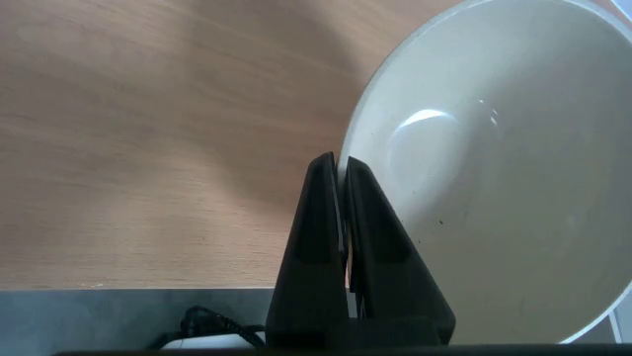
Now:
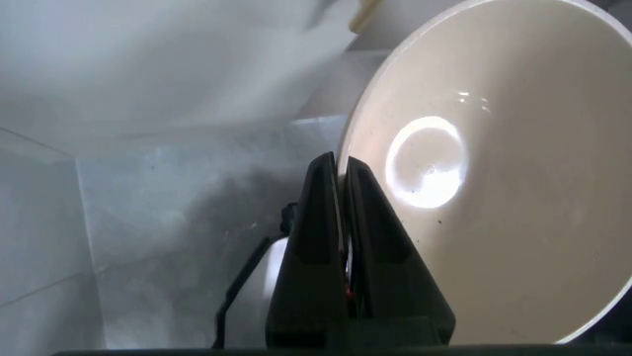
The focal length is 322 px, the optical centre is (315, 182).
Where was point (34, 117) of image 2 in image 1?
out of view
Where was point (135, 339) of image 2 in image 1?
out of view
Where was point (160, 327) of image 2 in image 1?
out of view
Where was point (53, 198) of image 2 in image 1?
out of view
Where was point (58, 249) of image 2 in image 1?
out of view
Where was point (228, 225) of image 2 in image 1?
[128, 319]
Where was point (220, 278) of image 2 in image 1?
out of view
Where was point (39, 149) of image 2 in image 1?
out of view
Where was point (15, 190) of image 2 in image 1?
out of view
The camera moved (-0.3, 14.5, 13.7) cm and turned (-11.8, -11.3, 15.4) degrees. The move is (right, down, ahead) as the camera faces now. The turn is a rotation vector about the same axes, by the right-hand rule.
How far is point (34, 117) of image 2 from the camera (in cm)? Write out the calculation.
In image 1: out of view, so can't triangulate
Depth by eye ~ 37.1 cm
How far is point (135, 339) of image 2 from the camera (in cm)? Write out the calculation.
In image 1: out of view, so can't triangulate
Depth by eye ~ 67.8 cm
